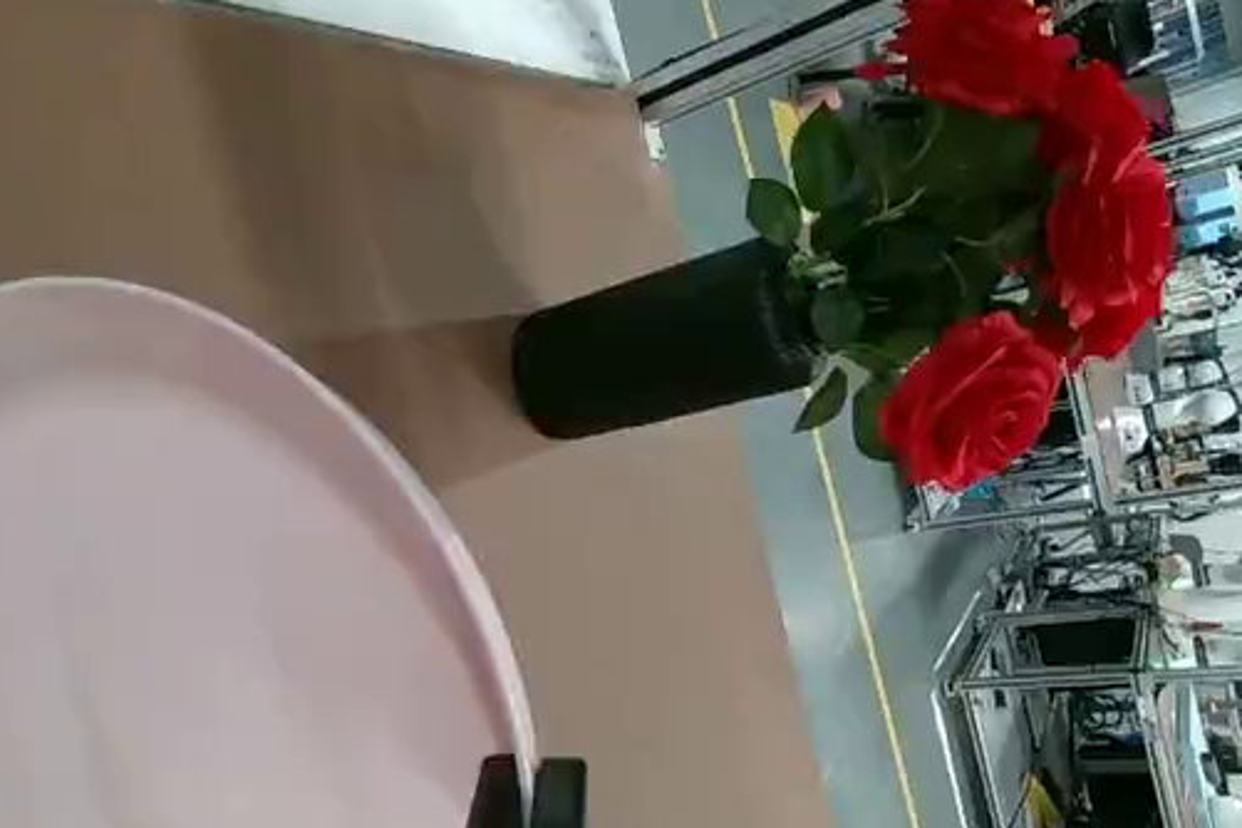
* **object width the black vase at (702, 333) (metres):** 0.09
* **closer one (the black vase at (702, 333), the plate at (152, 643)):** plate
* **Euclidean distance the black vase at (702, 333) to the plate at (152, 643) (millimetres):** 429
